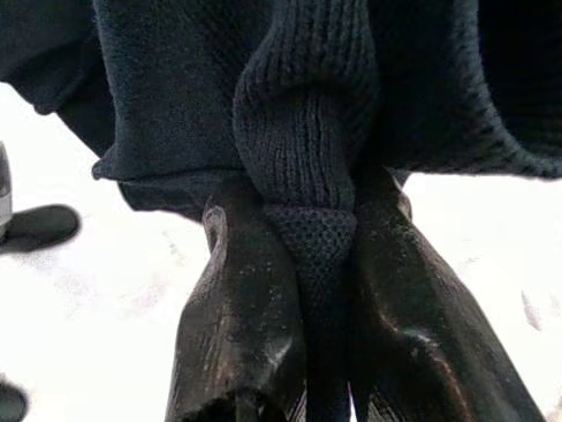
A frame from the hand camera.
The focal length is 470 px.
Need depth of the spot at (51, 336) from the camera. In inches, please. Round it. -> approximately 26 in
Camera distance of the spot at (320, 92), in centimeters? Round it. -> approximately 7 cm
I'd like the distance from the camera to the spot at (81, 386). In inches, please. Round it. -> approximately 26 in
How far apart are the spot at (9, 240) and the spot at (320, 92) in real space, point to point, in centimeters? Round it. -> approximately 68 cm
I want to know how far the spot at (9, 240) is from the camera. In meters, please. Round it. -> approximately 0.63 m
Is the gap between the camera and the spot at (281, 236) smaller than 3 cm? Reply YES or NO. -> NO
